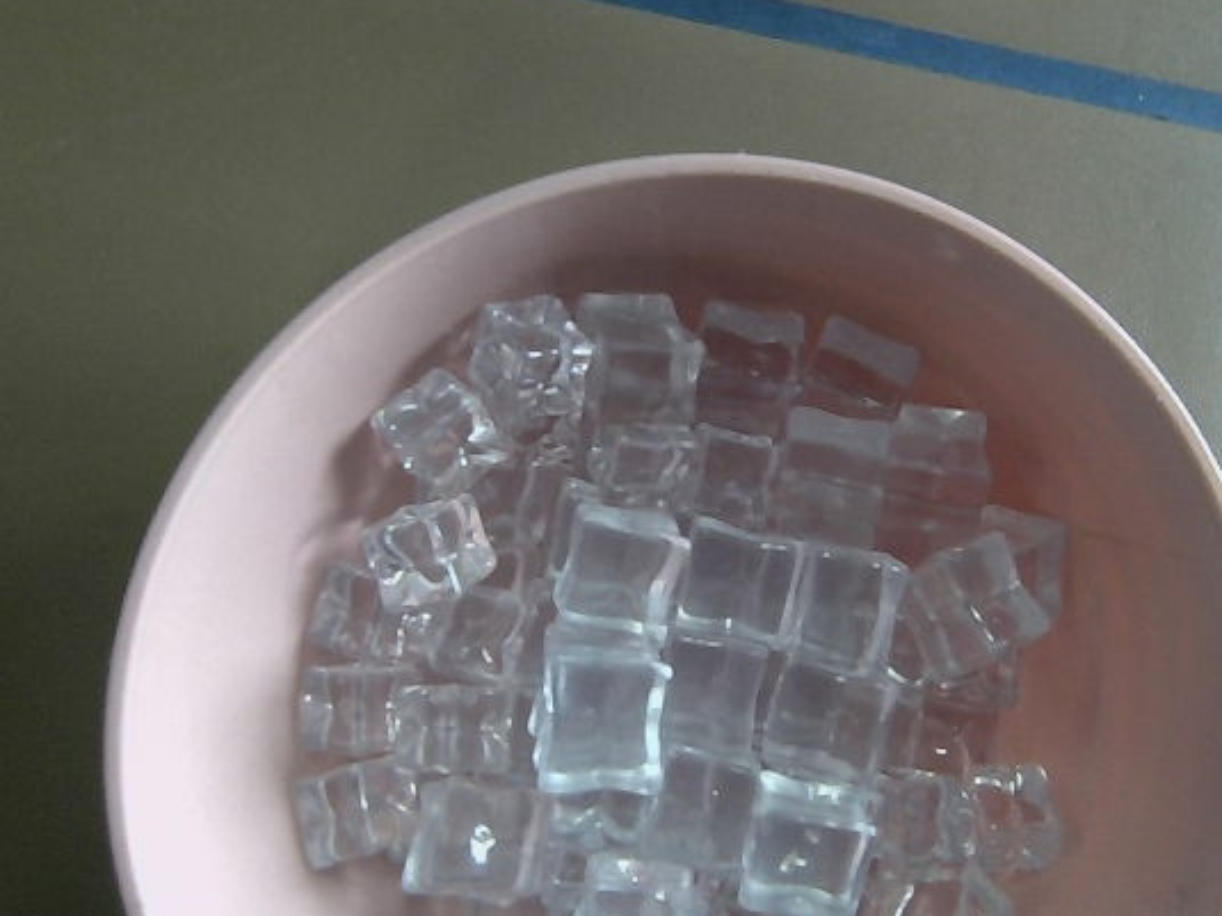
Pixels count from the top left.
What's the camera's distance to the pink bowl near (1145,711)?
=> From the lens, the pink bowl near (1145,711) is about 22.1 centimetres away.
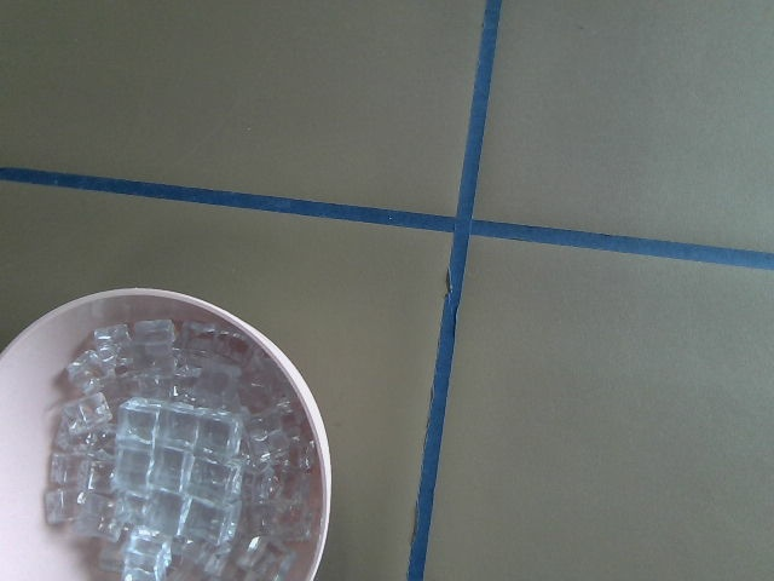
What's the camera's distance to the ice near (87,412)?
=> From the lens, the ice near (87,412) is about 33.6 centimetres away.
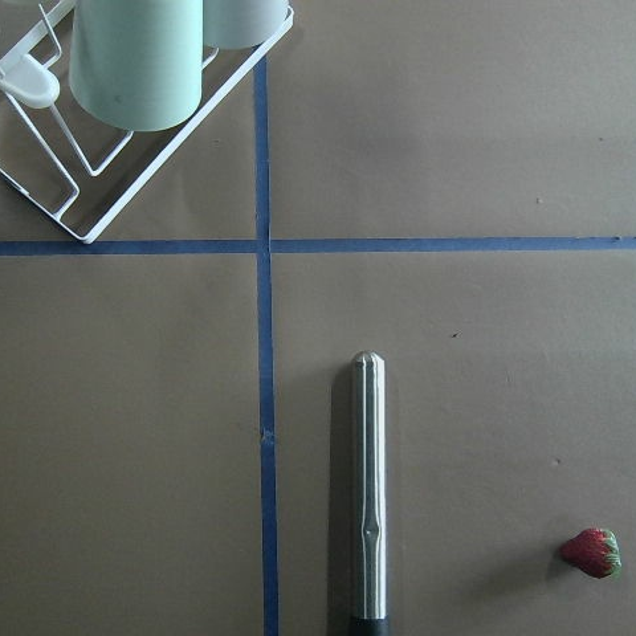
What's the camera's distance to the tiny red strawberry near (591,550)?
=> From the lens, the tiny red strawberry near (591,550) is about 40.7 centimetres away.
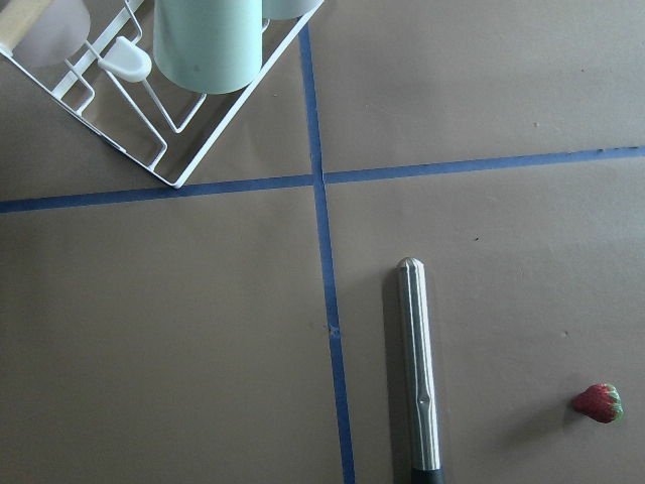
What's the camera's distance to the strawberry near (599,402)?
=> From the lens, the strawberry near (599,402) is about 38.9 centimetres away.
